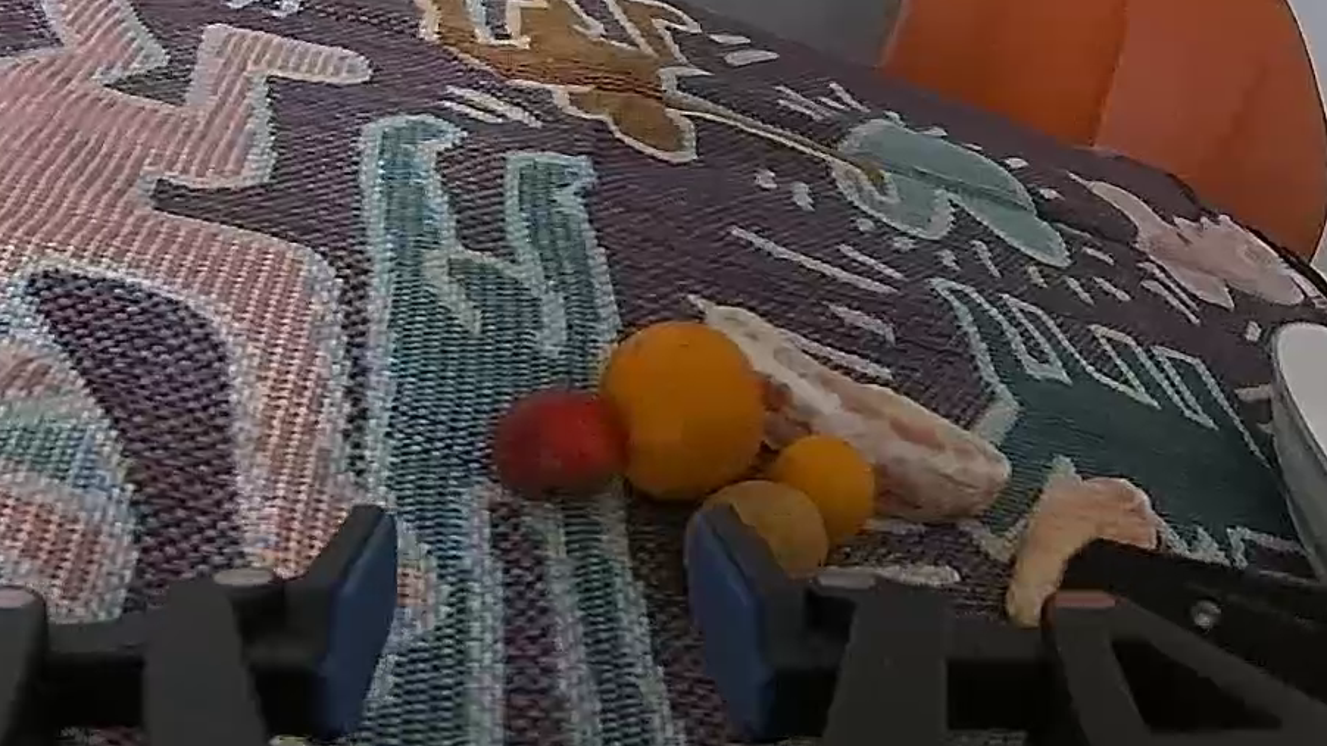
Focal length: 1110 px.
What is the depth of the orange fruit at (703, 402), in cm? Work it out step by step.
True size ≈ 3.0 cm
Edge pixels: (624, 428), (760, 385)
Size in the image = sqrt((760 - 624)^2 + (428 - 385)^2) = 143 px
Depth = focal length * true size / size in the image = 1110 * 3.0 / 143 = 23.3 cm
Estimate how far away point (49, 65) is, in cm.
29.2
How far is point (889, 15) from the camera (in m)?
1.751
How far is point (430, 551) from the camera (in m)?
0.193
